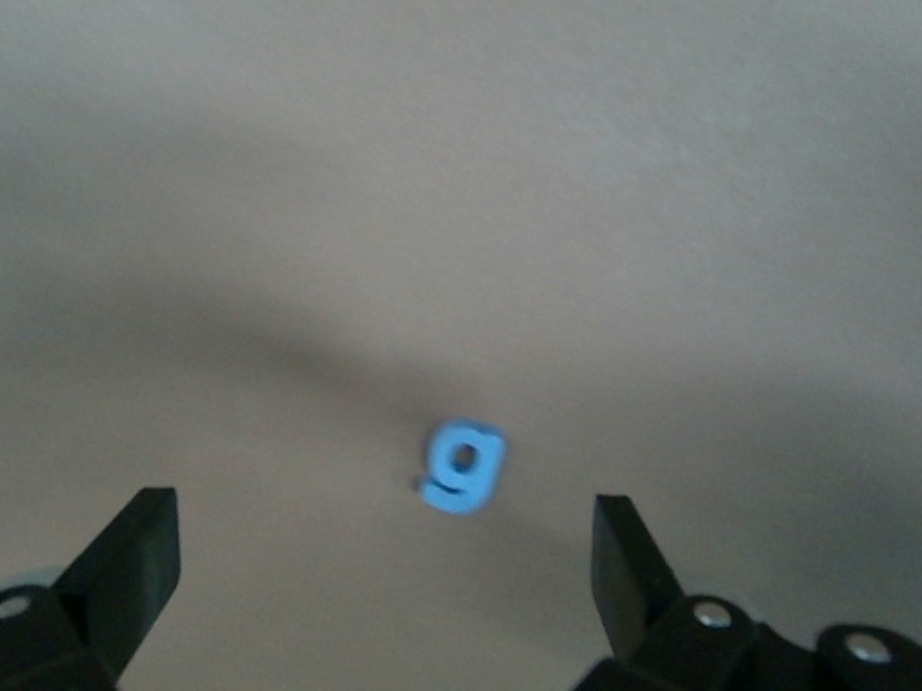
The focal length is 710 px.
[request] What's the spacing between the jaw tips and the small blue foam letter?
A) 9.5 centimetres B) 4.6 centimetres C) 6.6 centimetres D) 13.7 centimetres
[reply] A
